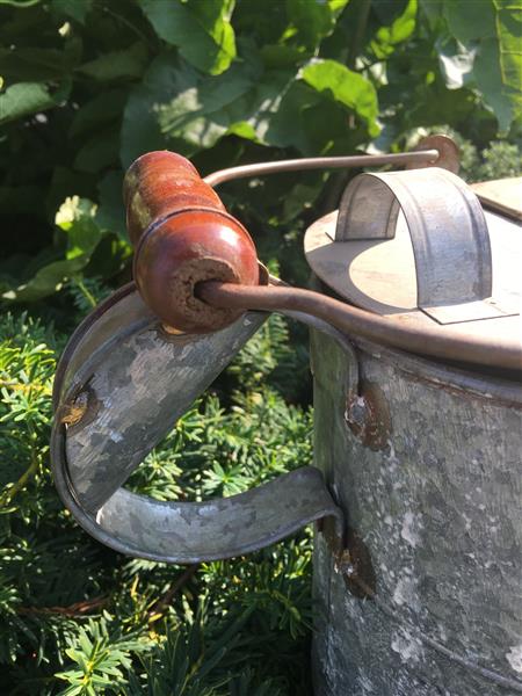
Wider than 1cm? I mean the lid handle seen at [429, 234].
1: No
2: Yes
2: Yes
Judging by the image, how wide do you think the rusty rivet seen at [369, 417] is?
1.3cm
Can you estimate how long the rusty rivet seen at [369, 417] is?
2.1cm
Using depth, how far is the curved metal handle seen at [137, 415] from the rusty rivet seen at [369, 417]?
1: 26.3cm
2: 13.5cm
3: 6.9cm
3: 6.9cm
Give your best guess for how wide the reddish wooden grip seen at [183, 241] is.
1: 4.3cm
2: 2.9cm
2: 2.9cm
